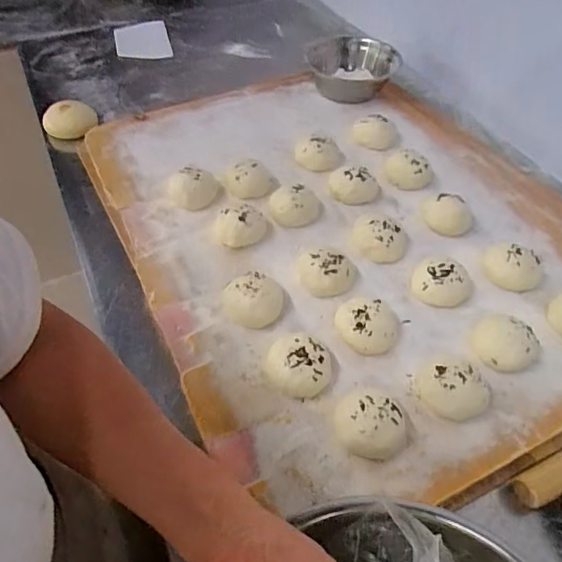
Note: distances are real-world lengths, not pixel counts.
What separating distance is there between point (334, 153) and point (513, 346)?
40.8 centimetres

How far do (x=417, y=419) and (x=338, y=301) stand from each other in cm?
17.2

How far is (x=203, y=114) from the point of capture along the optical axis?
3.049 ft

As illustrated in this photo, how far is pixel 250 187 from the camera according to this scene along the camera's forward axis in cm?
73.5

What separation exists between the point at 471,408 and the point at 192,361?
31.9 centimetres

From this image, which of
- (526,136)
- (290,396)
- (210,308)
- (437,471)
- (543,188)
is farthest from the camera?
(526,136)

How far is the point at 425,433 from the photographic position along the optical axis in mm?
514

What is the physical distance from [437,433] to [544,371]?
0.543 feet

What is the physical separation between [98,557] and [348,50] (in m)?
0.99

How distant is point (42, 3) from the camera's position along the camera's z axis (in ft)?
4.62

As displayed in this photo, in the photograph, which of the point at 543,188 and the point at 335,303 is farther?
the point at 543,188

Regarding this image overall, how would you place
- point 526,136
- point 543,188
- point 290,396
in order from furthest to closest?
point 526,136 → point 543,188 → point 290,396

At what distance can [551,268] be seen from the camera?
673 millimetres

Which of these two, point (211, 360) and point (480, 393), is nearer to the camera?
point (480, 393)

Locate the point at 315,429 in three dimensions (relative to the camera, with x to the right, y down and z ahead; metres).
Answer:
(0.037, 0.161, 0.516)

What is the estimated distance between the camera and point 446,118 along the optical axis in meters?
0.98

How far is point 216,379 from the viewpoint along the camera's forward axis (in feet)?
1.82

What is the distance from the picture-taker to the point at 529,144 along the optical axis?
948 mm

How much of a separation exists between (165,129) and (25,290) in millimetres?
632

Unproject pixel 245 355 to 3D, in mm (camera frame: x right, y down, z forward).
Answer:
(-42, 90, 576)

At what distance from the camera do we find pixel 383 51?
982 mm

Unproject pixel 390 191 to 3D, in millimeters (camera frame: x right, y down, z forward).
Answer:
(175, -143, 765)
